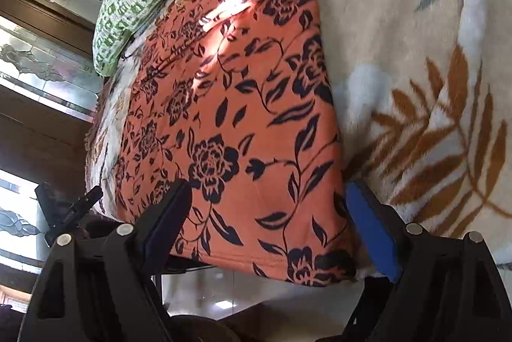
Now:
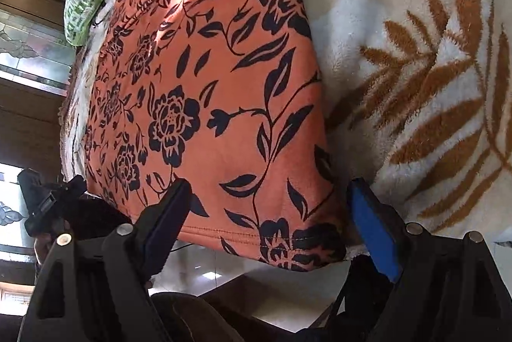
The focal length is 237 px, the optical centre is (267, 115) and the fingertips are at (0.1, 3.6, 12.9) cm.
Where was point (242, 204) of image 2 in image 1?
[274, 235]
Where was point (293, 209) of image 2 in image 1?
[315, 239]
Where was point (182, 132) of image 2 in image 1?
[222, 175]
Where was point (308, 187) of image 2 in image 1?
[328, 223]
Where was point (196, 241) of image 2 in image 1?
[230, 266]
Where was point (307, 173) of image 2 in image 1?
[327, 212]
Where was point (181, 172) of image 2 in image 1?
[219, 208]
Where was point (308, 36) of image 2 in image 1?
[331, 102]
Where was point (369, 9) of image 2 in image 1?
[380, 78]
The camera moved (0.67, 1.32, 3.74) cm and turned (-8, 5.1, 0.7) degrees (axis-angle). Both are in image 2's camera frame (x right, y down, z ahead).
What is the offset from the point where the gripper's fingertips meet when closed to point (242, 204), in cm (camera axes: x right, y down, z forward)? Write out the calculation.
In image 1: (274, 235)
Lens distortion: too large to triangulate
Depth ≈ 14.6 cm
Right of the camera ≈ -1.6 cm
Down from the camera ≈ 5.8 cm
Offset = (right, down, depth) - fingertips = (-1.6, 5.8, 14.6) - (0.1, 3.6, 12.9) = (-1.7, 2.2, 1.7) cm
Between the fingers? no
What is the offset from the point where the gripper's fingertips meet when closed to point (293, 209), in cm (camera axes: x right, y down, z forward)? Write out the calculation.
In image 1: (315, 239)
Lens distortion: too large to triangulate
Depth ≈ 12.3 cm
Right of the camera ≈ 1.4 cm
Down from the camera ≈ 5.2 cm
Offset = (right, down, depth) - fingertips = (1.4, 5.2, 12.3) - (0.1, 3.6, 12.9) = (1.3, 1.6, -0.6) cm
Between the fingers? maybe
